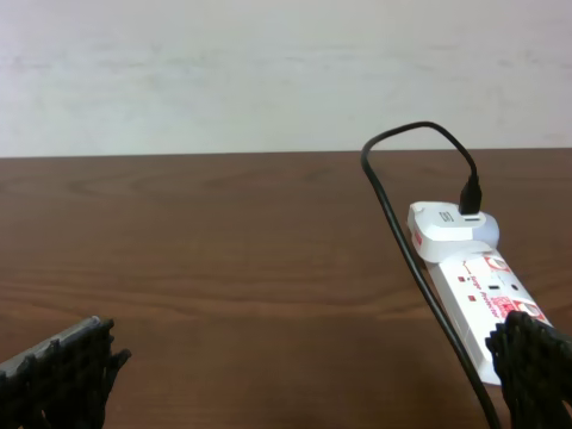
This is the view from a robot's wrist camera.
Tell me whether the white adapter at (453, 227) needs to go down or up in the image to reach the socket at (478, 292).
down
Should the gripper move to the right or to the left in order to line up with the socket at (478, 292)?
right
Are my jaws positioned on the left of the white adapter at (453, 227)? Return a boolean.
true
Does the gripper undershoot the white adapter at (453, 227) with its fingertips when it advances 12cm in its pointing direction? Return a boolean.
true
